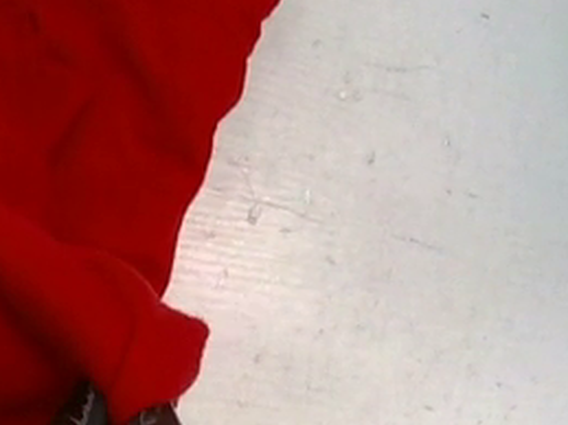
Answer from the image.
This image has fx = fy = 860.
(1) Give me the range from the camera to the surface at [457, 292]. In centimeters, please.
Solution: 31.9
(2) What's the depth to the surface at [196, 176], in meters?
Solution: 0.274
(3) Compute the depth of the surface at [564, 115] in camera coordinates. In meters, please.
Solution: 0.339
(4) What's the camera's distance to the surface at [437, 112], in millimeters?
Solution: 322
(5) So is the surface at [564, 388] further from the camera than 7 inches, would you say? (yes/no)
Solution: Yes.
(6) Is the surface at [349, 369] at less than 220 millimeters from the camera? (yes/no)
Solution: No.
